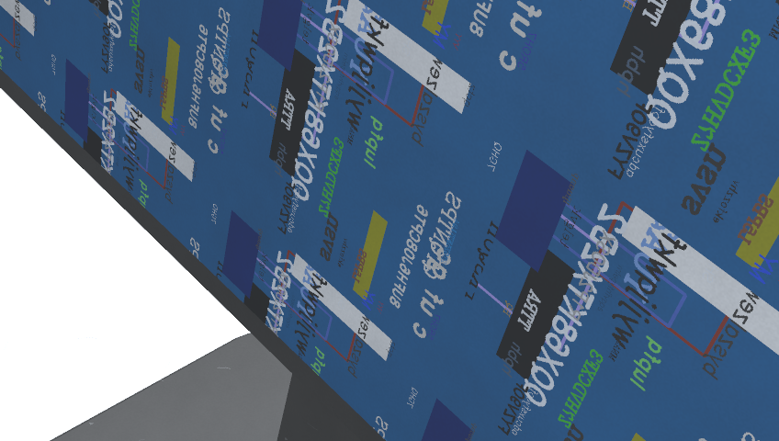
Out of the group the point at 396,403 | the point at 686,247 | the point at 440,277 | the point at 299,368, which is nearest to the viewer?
the point at 686,247

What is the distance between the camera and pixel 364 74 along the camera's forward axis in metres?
0.324

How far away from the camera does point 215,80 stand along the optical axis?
0.376m

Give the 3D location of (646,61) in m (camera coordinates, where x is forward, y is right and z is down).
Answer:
(0.256, 0.056, -0.035)

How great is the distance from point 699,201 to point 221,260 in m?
0.202

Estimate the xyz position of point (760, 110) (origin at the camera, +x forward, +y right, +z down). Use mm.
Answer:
(241, 76, -22)

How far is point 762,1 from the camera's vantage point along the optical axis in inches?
9.11

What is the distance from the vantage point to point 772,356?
0.859 ft

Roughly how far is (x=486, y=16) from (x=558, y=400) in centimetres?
10.5

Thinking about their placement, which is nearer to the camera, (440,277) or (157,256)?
(440,277)

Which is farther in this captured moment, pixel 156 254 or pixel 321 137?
pixel 156 254

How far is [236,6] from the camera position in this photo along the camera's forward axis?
35.4cm

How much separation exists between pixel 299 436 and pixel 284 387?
100 millimetres

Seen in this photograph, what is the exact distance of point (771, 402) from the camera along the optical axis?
0.875 ft

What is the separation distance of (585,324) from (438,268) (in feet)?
0.166

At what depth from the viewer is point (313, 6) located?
0.328 metres

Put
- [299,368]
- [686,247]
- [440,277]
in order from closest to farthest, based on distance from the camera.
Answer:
[686,247]
[440,277]
[299,368]

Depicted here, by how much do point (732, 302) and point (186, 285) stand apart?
372 millimetres

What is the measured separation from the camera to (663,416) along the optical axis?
0.292 m

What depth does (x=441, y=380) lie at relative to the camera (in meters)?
0.351

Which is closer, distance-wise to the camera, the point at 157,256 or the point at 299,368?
the point at 299,368

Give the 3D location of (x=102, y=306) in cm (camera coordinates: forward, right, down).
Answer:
(56.9, -13.9, 4.1)

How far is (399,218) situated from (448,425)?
68 millimetres
